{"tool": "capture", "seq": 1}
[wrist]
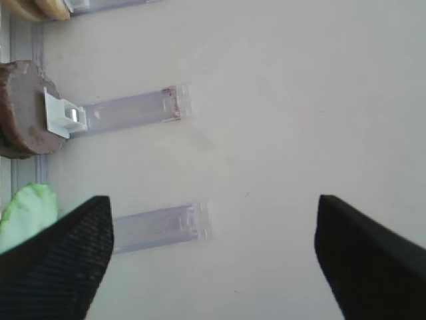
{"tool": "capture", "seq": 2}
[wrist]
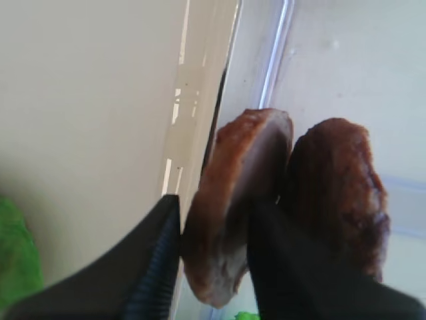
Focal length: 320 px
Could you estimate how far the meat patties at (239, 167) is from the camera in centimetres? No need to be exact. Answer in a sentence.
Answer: It's about 11 centimetres away.
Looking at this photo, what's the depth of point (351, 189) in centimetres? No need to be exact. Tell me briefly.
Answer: 11 centimetres or so.
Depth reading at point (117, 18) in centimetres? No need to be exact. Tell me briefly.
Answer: About 17 centimetres from the camera.
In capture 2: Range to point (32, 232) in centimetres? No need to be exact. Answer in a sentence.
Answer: I'd estimate 20 centimetres.
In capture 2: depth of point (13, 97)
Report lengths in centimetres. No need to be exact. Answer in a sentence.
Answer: Its depth is about 18 centimetres.
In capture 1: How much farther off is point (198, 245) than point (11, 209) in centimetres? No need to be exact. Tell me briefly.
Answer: 7 centimetres more distance.
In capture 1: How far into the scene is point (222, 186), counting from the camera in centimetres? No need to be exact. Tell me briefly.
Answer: Somewhere near 32 centimetres.
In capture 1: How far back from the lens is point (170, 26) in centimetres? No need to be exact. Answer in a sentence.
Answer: I'd estimate 37 centimetres.
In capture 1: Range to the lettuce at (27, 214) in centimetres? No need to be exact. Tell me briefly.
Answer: Somewhere near 26 centimetres.
